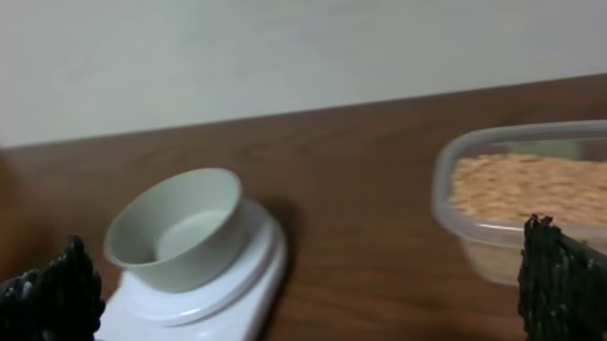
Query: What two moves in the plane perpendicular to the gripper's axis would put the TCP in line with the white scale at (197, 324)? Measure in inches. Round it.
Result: 3 inches left, then 8 inches down
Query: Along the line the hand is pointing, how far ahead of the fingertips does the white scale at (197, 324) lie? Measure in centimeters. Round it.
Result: ~16 centimeters
